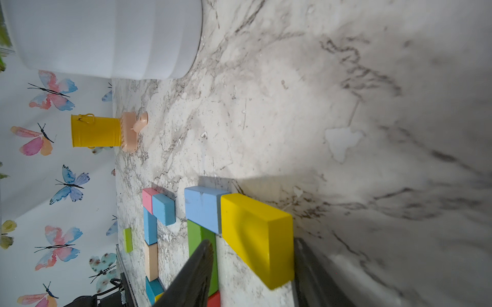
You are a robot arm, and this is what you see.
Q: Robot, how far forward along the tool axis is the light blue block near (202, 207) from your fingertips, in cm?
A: 5.0 cm.
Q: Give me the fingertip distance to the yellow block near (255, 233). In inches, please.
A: 0.5 in from the fingertips.
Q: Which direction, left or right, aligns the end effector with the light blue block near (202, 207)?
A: left
